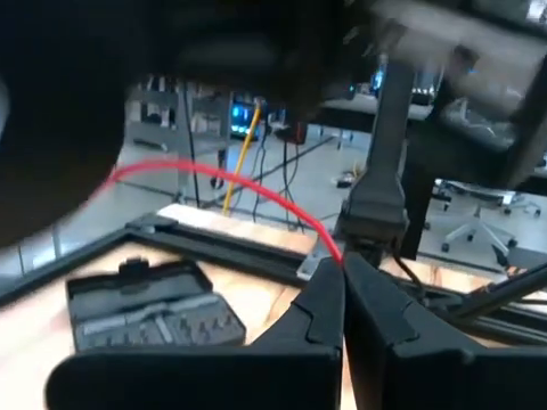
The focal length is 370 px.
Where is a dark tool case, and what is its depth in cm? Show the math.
Location: (145, 305)
Edge pixels: (68, 306), (226, 300)
Size in the image = √((226 - 68)² + (306 - 300)²) = 158 px
Actual size ≈ 17.5 cm
Depth = focal length × actual size / size in the image = 370 × 17.5 / 158 = 41.0 cm
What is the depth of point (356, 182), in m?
0.472
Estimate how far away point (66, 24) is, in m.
0.079
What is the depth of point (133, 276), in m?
0.476
